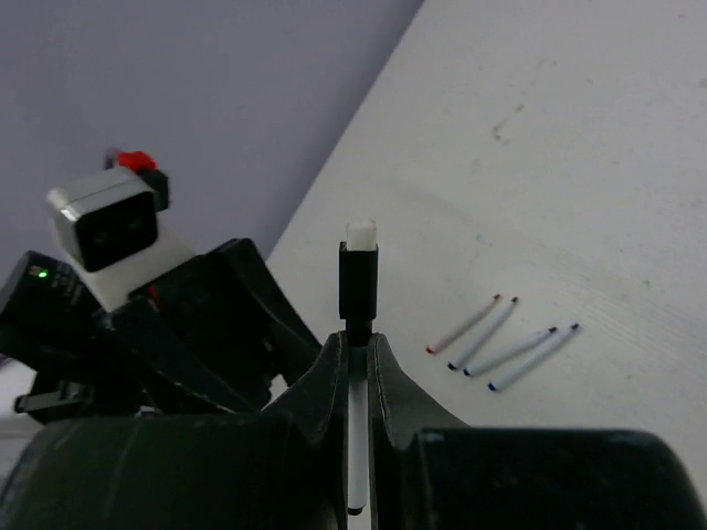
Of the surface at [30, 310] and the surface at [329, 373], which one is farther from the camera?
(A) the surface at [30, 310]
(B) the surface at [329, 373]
A
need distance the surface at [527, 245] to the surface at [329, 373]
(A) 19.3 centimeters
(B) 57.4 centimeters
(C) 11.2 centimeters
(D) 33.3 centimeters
D
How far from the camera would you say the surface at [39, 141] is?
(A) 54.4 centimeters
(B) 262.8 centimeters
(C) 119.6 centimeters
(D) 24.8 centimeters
A
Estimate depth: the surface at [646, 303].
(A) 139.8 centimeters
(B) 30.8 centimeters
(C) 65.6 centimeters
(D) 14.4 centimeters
B
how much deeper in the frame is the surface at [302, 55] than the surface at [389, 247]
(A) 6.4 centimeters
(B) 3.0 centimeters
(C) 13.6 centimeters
C
